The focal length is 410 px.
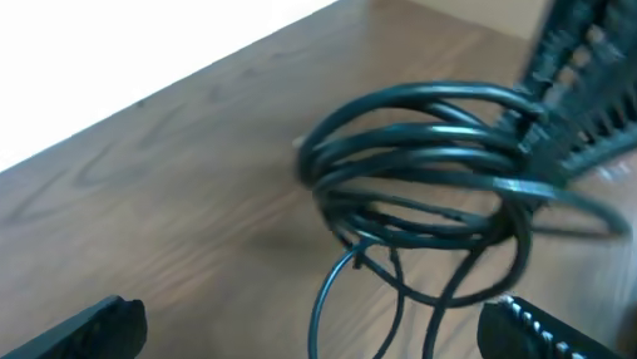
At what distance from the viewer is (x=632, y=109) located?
130mm

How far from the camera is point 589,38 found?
11.7 centimetres

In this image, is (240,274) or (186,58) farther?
(186,58)

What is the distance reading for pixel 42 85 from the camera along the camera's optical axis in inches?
21.72

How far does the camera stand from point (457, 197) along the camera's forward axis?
0.539m

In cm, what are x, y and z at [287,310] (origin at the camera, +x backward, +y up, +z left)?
(-43.3, -13.9, 3.3)

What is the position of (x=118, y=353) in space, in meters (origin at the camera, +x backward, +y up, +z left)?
(-0.086, -0.037, 0.043)

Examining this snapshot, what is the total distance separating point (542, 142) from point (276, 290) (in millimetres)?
368

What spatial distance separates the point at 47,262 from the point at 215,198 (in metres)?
0.203

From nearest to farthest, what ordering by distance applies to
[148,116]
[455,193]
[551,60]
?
[551,60]
[455,193]
[148,116]

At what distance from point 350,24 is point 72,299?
71.6 centimetres

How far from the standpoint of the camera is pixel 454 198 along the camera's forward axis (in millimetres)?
538

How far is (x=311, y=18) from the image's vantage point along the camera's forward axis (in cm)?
88.5

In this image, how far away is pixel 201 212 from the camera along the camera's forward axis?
0.518 m

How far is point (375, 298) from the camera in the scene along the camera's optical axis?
1.460 feet

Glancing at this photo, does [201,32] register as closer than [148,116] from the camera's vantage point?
No

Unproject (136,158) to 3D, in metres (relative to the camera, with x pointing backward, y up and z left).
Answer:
(-0.581, 0.030, 0.262)

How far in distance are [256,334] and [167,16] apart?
0.510 meters

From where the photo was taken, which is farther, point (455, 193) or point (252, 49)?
point (252, 49)

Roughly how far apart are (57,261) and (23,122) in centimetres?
22.4

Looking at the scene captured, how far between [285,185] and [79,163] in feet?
0.973

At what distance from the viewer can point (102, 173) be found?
0.560 m

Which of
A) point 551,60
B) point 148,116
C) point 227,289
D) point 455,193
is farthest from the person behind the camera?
point 148,116
